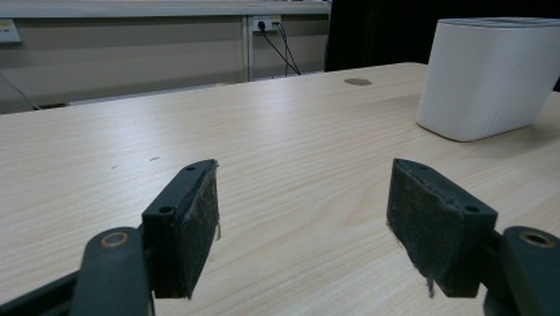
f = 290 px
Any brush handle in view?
Nope
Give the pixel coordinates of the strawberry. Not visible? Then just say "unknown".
unknown
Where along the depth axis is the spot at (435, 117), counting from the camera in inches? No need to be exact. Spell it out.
Twelve inches
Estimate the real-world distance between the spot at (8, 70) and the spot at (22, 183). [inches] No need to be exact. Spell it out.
Fifty-one inches
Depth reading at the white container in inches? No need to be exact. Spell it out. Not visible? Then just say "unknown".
Eleven inches
